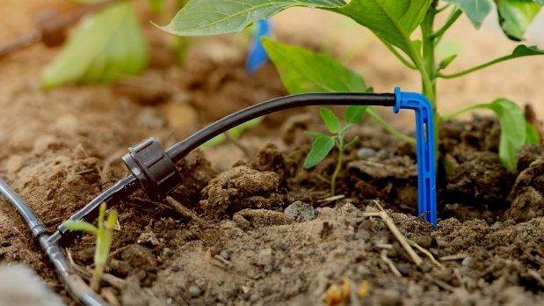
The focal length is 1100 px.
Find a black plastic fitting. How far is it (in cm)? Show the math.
Position in the image: (153, 169)
Edges: (136, 144), (169, 193)
Size in pixels = √((169 - 136)² + (193 - 144)²) = 59 px
Actual size ≈ 2.6 cm
Distance = focal length · actual size / size in pixels = 1100 · 2.6 / 59 = 48.5 cm
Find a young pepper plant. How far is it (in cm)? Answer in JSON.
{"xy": [401, 5], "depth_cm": 49.1}
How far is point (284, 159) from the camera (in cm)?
56.2
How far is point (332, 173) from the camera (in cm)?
57.0
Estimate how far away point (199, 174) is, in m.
0.545
